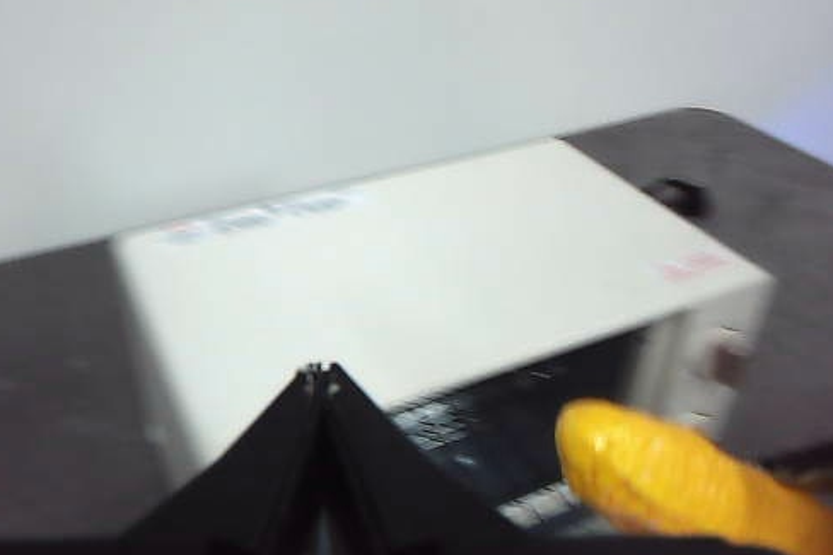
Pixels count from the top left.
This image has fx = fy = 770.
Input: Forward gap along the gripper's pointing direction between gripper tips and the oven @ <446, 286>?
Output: Looks like 12.4 in.
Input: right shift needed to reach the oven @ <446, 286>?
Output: yes
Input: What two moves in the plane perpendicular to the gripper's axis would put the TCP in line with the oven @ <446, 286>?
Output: The gripper should go 2.9 in to the right and 4.7 in down.
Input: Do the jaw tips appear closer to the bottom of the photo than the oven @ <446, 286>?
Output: Yes.
